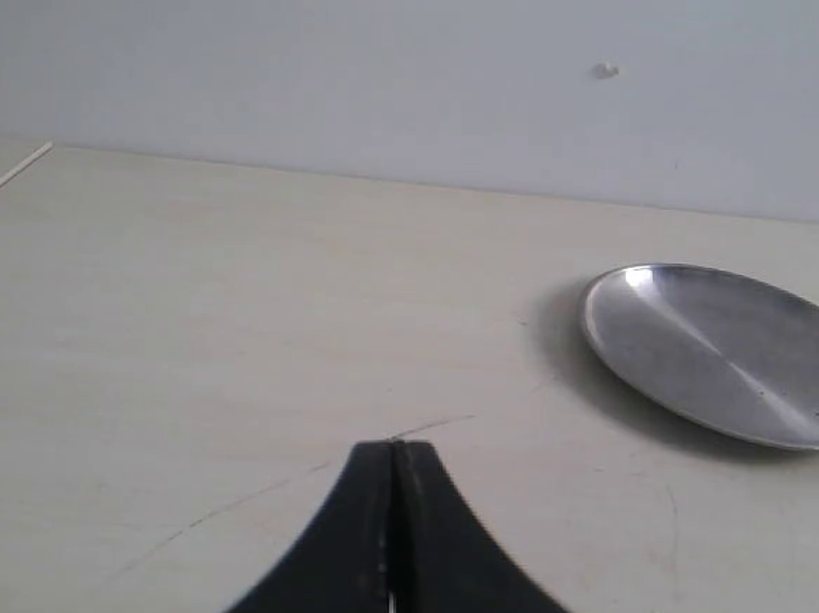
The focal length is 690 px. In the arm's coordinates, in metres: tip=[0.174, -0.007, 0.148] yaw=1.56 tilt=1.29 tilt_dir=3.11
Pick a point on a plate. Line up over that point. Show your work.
Plate: pixel (713, 353)
Spot straight below the gripper: below the image
Gap right in the image ≈ 0.234 m
Gap up in the image ≈ 0.287 m
Image right, in the arm's axes = (cos(yaw), sin(yaw)) = (cos(1.56), sin(1.56)) = (0.011, 1.000)
Image up, in the arm's axes = (-sin(yaw), cos(yaw)) = (-1.000, 0.011)
Move = gap right * image right + gap up * image up = 0.234 * (0.011, 1.000) + 0.287 * (-1.000, 0.011) = (-0.284, 0.237) m
New position = tip + move = (0.174, -0.007) + (-0.284, 0.237) = (-0.110, 0.230) m
Length of the move = sqrt((-0.284)^2 + 0.237^2) = 0.370 m
Lined up before moving (within 0.02 m)? 0.370 >= 0.02, so no
